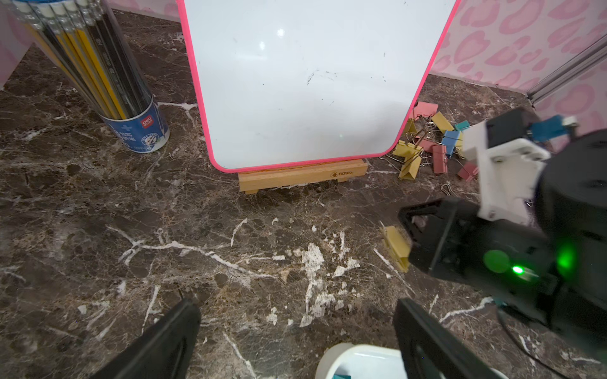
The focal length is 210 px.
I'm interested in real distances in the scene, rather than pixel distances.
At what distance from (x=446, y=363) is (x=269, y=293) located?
24.4cm

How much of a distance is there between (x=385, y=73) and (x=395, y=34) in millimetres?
36

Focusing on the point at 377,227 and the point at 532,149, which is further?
the point at 377,227

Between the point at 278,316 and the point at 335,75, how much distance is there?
28.5 cm

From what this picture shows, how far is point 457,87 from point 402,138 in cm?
26.1

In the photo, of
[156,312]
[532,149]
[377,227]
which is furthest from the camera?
[377,227]

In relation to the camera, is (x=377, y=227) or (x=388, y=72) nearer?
(x=388, y=72)

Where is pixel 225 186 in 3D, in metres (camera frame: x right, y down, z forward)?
(-0.109, -0.003, 0.325)

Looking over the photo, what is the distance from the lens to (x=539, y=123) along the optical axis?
167 millimetres

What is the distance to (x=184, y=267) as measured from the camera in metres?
0.275

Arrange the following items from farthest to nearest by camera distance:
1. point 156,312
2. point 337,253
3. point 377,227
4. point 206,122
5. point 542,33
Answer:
point 542,33
point 377,227
point 337,253
point 156,312
point 206,122

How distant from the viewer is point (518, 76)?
0.588 m

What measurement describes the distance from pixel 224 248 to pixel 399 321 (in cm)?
24.6

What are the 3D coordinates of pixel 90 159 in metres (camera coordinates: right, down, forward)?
(-0.292, -0.038, 0.301)

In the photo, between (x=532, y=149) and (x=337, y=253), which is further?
(x=337, y=253)

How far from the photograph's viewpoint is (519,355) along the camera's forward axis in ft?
1.046

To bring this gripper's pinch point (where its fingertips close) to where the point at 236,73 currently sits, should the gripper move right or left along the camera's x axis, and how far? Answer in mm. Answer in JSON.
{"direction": "left", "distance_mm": 59}

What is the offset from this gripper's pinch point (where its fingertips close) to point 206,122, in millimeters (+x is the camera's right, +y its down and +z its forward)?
(-98, -117, 135)

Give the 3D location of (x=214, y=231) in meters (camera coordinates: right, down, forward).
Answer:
(-0.115, 0.056, 0.298)

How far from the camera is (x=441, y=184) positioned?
415 millimetres

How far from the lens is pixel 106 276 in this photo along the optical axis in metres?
0.255

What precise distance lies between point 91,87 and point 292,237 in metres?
0.281

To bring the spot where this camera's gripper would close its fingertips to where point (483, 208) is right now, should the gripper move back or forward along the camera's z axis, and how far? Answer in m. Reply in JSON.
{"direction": "forward", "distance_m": 0.079}

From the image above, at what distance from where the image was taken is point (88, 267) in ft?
0.838

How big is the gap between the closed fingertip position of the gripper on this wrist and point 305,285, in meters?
0.215

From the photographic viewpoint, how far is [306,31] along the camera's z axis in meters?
0.204

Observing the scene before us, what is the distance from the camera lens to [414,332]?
8.6cm
